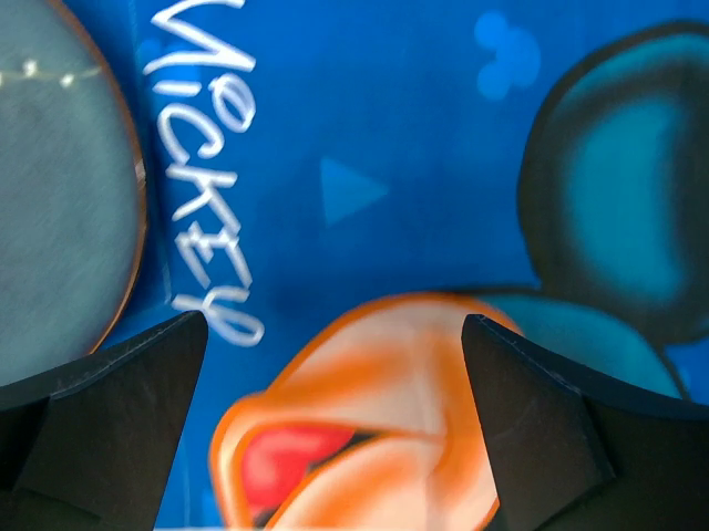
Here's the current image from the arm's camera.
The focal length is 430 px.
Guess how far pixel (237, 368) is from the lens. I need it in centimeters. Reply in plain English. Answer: Pixel (237, 368) is at a depth of 22.4 centimeters.
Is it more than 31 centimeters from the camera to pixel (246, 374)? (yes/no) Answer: no
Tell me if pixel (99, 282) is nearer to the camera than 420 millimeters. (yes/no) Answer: yes
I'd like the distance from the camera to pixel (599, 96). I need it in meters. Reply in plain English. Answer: From where the picture was taken, pixel (599, 96) is about 0.200 meters away.
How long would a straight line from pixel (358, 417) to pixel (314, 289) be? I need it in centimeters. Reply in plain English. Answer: The actual distance between pixel (358, 417) and pixel (314, 289) is close to 7.3 centimeters.
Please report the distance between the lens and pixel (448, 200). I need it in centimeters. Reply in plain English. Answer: Relative to the camera, pixel (448, 200) sits at a depth of 20.8 centimeters.
